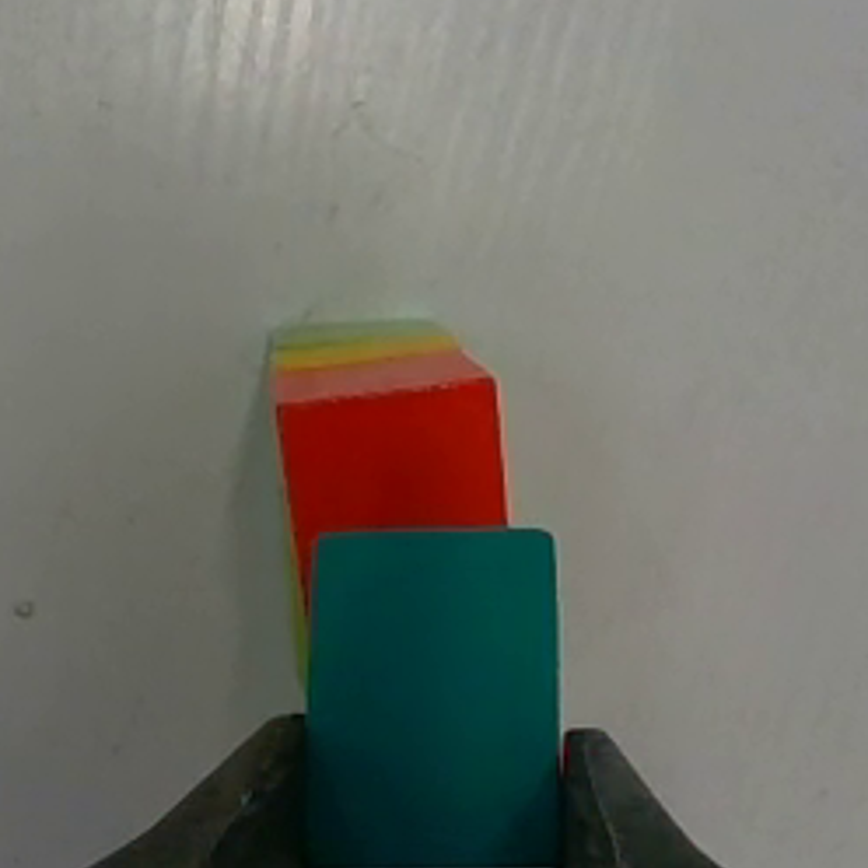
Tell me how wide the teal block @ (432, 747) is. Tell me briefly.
Around 0.026 metres across.
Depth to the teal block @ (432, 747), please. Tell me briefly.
Estimated at 0.140 metres.
